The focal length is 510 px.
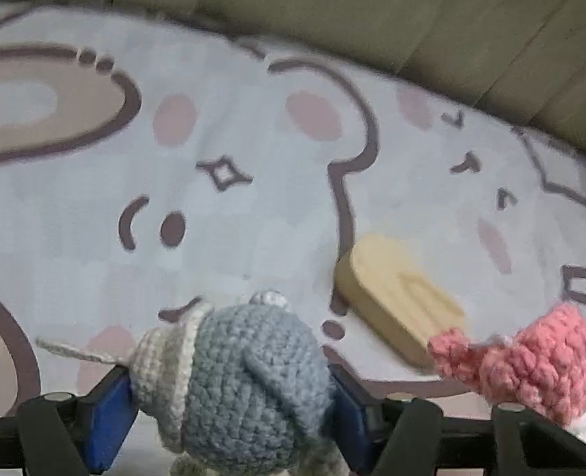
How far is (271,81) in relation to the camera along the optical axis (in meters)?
0.372

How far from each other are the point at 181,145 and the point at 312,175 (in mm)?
90

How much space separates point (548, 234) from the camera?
41.9 cm

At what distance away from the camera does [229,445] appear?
117 mm

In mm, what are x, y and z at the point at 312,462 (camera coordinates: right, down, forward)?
(6, 58, 123)

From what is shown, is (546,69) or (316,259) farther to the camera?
(546,69)

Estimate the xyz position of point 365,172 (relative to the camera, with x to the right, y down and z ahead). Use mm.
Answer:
(53, -48, 366)

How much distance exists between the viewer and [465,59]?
423 millimetres

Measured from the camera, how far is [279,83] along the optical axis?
0.374 meters

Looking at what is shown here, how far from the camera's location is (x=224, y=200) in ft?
1.019

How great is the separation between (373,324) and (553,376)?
0.144m

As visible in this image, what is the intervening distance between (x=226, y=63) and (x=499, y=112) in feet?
0.934

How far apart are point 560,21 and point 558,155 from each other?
0.512ft

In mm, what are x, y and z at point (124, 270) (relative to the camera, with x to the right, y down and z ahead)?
(-92, 17, 265)

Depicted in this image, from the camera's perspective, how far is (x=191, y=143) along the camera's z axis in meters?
0.322

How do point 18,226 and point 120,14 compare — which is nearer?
point 18,226

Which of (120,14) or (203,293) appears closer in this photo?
(203,293)

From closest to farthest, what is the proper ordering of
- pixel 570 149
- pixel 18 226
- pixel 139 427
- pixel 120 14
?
pixel 139 427 → pixel 18 226 → pixel 120 14 → pixel 570 149

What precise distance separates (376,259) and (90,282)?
6.49 inches

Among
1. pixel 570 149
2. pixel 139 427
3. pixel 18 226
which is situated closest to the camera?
pixel 139 427

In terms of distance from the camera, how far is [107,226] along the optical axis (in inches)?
10.82

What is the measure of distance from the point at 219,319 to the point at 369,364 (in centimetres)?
18.2

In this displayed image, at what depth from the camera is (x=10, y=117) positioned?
11.28 inches
